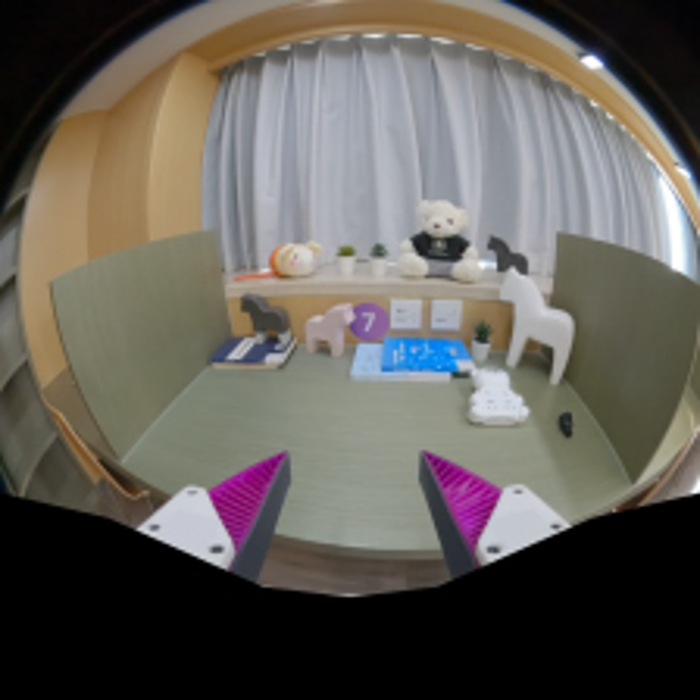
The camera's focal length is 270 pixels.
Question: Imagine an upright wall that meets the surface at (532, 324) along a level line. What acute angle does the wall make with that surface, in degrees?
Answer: approx. 2 degrees

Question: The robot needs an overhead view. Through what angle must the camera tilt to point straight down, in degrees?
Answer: approx. 63 degrees

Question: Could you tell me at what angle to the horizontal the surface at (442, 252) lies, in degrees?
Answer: approx. 78 degrees

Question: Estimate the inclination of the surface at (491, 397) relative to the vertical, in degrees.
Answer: approx. 80 degrees

